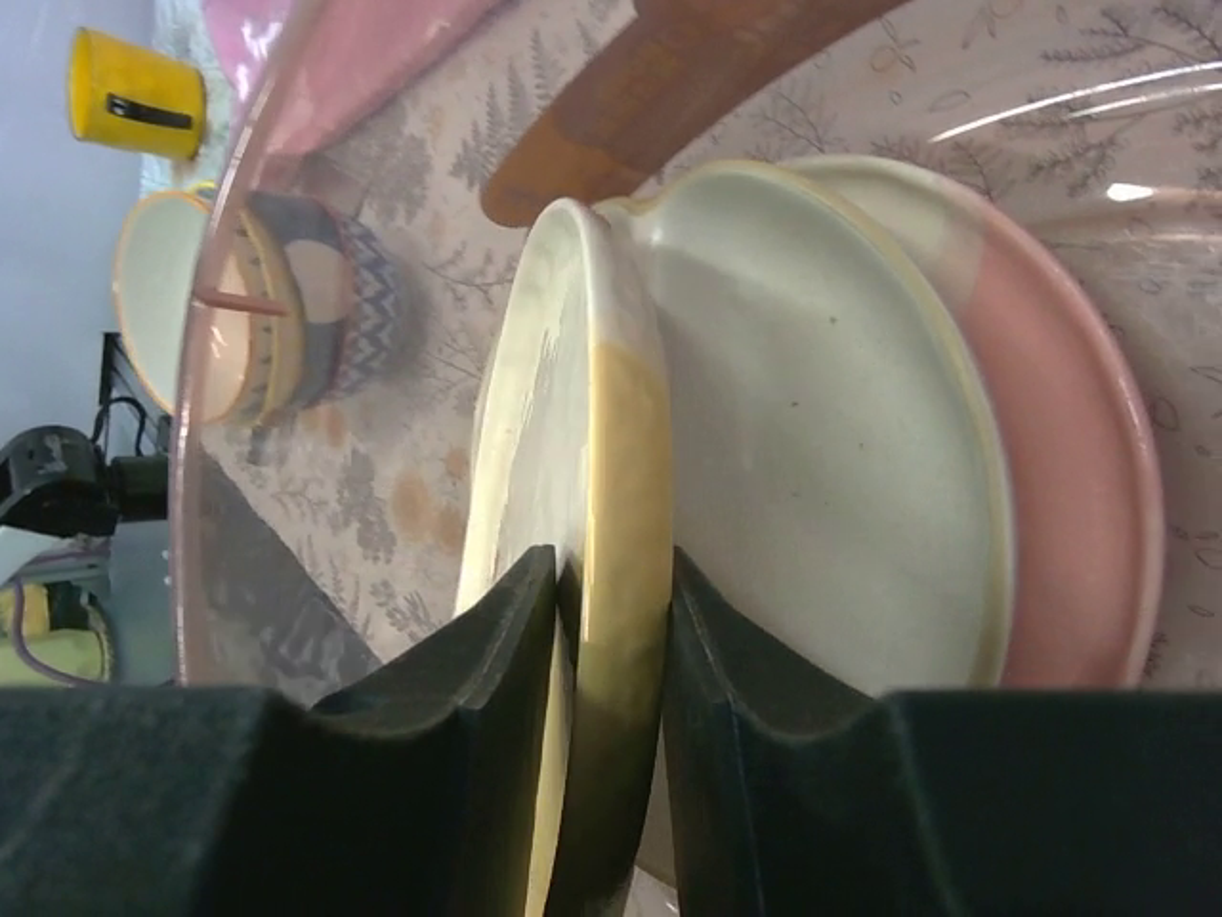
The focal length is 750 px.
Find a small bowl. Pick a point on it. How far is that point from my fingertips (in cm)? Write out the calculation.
Where the fingertips would meet: at (604, 563), depth ≈ 14.9 cm
Small bowl: at (346, 277), depth ≈ 37.1 cm
Forward = object depth − fingertip depth = 37.1 − 14.9 = 22.2 cm
Right of the fingertips ≈ -13.0 cm
Down from the fingertips ≈ -11.3 cm
Distance = √(forward² + right² + down²) = √(22.2² + (-13.0)² + (-11.3)²) = 28.1 cm
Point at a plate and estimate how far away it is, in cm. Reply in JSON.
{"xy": [1062, 390], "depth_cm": 16.4}
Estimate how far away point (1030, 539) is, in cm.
16.4
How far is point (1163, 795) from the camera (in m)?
0.031
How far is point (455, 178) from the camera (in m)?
0.404
